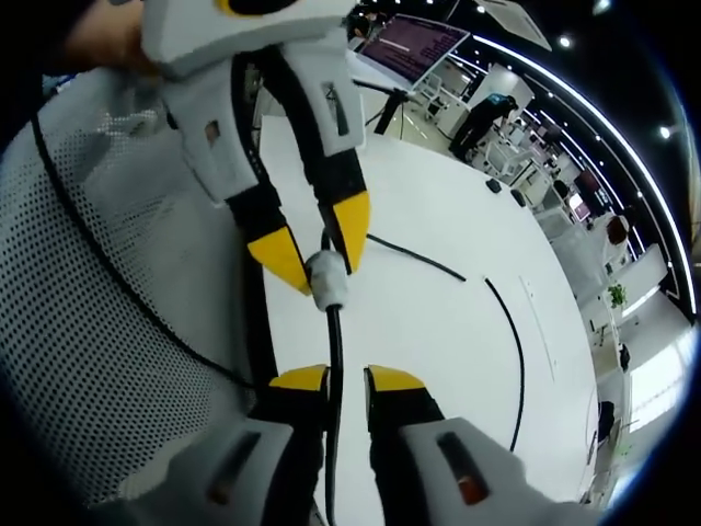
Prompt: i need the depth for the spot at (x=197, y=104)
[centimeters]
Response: Somewhere near 5.8 centimeters.

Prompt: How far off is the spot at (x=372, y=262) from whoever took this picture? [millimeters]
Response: Somewhere near 311 millimeters.

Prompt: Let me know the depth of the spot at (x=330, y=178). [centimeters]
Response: Around 10.1 centimeters.

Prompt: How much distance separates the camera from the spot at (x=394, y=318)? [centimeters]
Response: The spot at (x=394, y=318) sits about 27.7 centimeters away.

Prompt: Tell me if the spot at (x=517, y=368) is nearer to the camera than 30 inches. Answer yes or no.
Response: Yes

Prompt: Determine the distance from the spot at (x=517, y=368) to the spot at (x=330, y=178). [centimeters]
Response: I'd say 44.7 centimeters.

